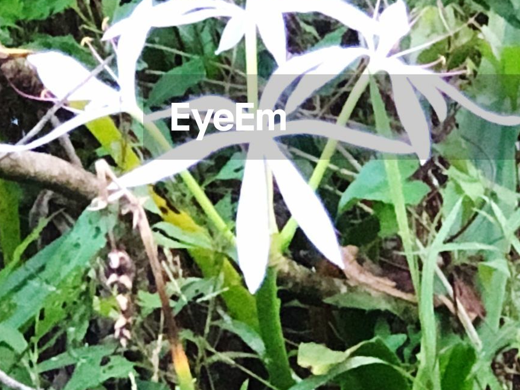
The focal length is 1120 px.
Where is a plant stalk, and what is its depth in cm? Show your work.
Pixel: (395, 187)
Opposite edges: (372, 77), (418, 295)
Size in the image = √((418 - 372)² + (295 - 77)²) = 223 px
Physical size ≈ 19.4 cm
Depth = focal length × physical size / size in the image = 1120 × 19.4 / 223 = 97.4 cm
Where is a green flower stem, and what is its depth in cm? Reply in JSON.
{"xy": [272, 313], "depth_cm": 88.9}
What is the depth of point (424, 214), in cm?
117.9
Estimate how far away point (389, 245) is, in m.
1.194
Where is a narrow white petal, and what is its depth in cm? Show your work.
Pixel: (253, 224)
Opposite edges: (252, 149), (252, 293)
Size in the image = 293 - 149 = 144 px
Physical size ≈ 10.1 cm
Depth = focal length × physical size / size in the image = 1120 × 10.1 / 144 = 78.6 cm
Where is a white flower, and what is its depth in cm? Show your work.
Pixel: (260, 182)
Opposite edges: (120, 177), (410, 152)
Size in the image = √((410 - 120)² + (177 - 152)²) = 291 px
Physical size ≈ 20.6 cm
Depth = focal length × physical size / size in the image = 1120 × 20.6 / 291 = 79.3 cm
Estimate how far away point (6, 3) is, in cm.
115.4
